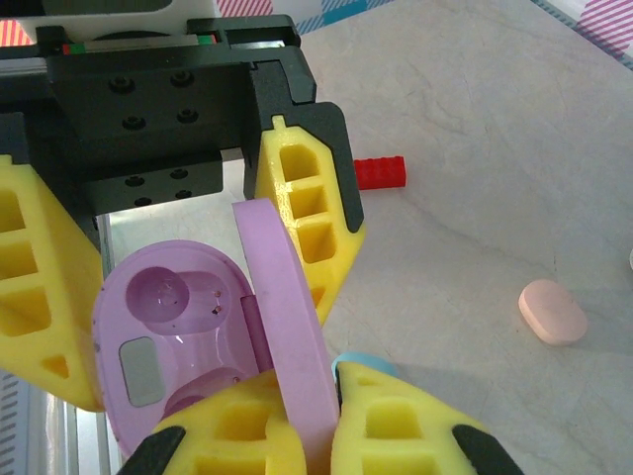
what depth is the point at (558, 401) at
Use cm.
32.7 cm.
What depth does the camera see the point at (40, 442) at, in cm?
37.4 cm.
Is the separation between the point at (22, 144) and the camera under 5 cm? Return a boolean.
False
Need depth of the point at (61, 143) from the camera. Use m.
0.115 m.
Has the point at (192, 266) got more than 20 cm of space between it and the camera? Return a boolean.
False
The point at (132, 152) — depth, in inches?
5.1 in.
